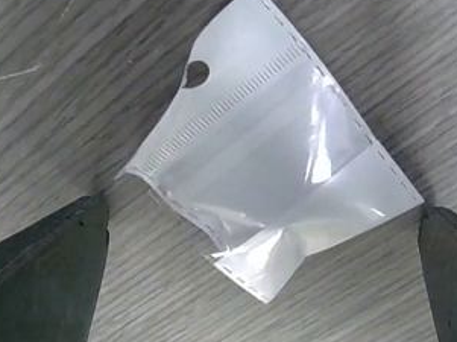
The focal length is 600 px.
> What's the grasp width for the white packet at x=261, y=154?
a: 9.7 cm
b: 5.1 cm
b
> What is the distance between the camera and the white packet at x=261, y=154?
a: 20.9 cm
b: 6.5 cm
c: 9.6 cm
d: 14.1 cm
d
